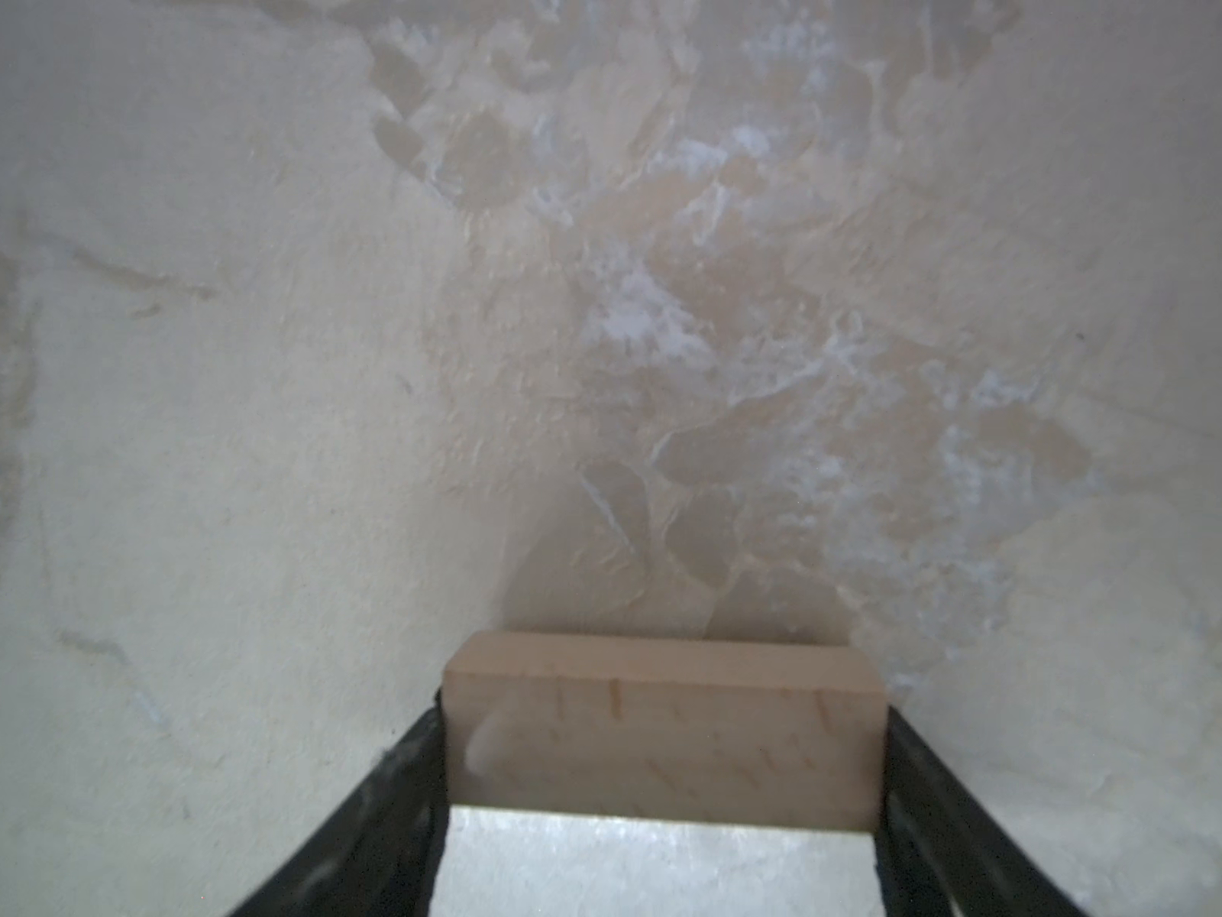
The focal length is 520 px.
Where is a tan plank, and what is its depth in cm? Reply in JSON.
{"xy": [682, 730], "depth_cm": 8.8}
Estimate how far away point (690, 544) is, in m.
0.106
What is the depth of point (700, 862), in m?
0.108
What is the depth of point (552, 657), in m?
0.095
